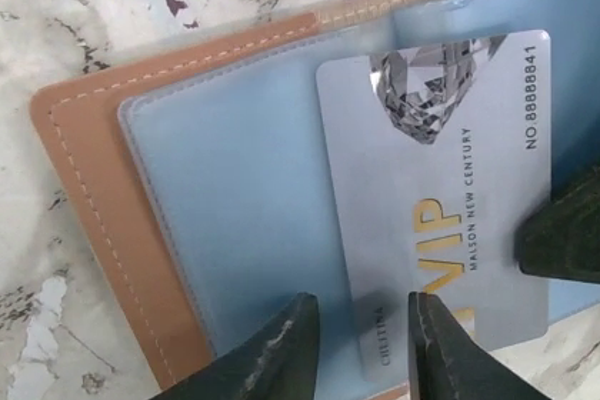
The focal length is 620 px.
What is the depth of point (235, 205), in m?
0.14
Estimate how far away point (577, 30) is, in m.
0.16
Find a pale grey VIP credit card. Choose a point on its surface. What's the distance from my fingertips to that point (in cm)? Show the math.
Where the fingertips would meet: at (364, 307), depth ≈ 14.9 cm
Pale grey VIP credit card: at (436, 110), depth ≈ 14.2 cm
Ahead = object depth - fingertip depth = 14.2 - 14.9 = -0.7 cm
Right of the fingertips ≈ 1.7 cm
Down from the fingertips ≈ -4.6 cm
Total distance = sqrt(ahead^2 + right^2 + down^2) = sqrt((-0.7)^2 + 1.7^2 + (-4.6)^2) = 5.0 cm
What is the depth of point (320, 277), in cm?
15.0
